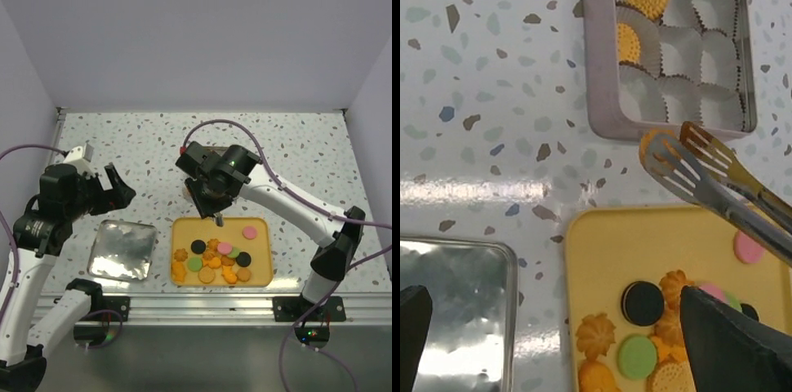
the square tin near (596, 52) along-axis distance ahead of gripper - 33 centimeters
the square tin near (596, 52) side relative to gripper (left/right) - Right
